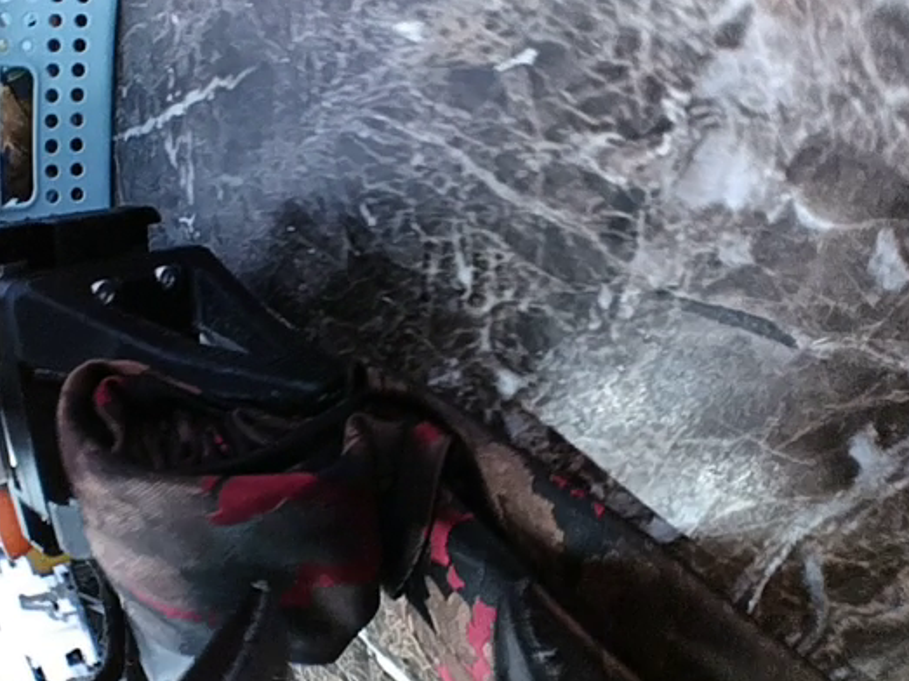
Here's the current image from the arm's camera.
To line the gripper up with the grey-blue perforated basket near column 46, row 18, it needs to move 19.4 centimeters left.
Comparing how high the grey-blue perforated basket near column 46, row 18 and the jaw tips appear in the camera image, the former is higher.
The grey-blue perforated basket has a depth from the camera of 27.0 centimeters.
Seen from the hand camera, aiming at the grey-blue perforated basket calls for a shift up.
